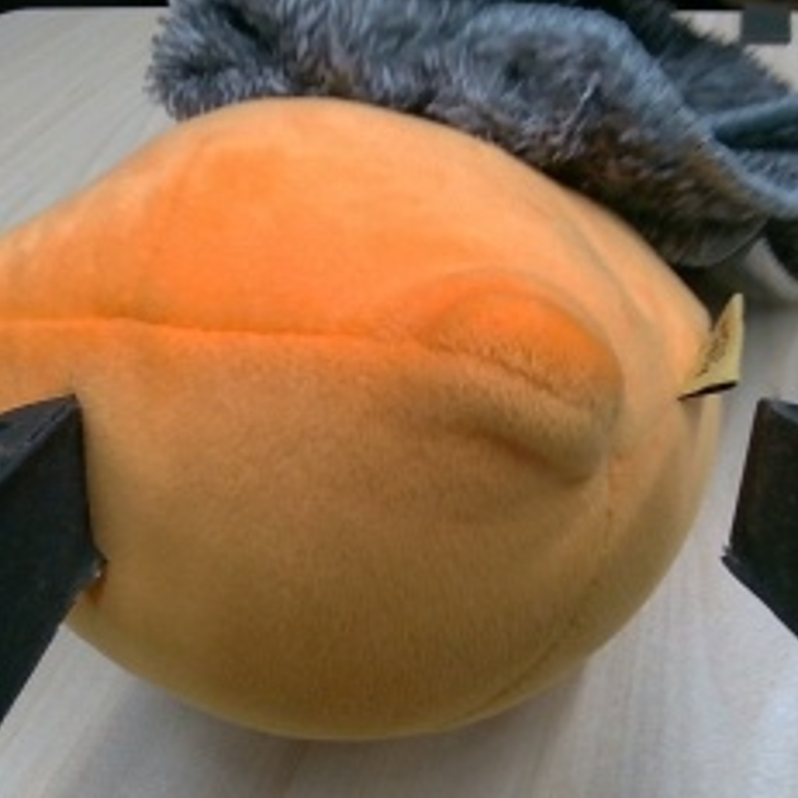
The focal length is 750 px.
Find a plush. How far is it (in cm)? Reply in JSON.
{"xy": [305, 437], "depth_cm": 7.9}
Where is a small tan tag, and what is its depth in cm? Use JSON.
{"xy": [713, 350], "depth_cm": 10.1}
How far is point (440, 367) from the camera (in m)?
0.082
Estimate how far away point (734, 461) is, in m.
0.184
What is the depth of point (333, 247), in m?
0.083
